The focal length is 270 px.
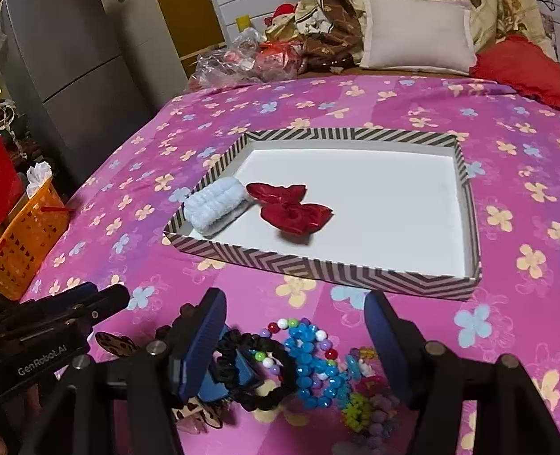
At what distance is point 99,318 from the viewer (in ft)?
0.476

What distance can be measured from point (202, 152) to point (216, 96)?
1.313 feet

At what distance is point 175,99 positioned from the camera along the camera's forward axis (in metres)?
0.835

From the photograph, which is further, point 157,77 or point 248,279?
point 157,77

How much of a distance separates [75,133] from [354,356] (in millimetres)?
1408

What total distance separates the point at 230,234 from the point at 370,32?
894 mm

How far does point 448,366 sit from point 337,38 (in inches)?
38.34

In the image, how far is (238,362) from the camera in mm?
187

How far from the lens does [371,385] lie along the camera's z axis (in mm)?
158

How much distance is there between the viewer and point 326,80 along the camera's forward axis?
655mm

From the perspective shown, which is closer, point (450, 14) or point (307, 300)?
point (307, 300)

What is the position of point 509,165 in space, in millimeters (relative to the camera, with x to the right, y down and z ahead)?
(322, -87, 275)

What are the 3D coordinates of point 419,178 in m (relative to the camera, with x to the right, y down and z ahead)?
(0.172, -0.061, 0.303)

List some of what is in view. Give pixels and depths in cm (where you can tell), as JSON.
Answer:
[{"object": "red bow", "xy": [290, 206], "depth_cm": 29.2}, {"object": "bed", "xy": [550, 195]}]

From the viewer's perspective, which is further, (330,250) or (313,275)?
(330,250)

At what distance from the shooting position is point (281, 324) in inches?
8.73

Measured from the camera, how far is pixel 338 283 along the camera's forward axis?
24.3 centimetres

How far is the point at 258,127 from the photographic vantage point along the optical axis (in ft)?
1.737
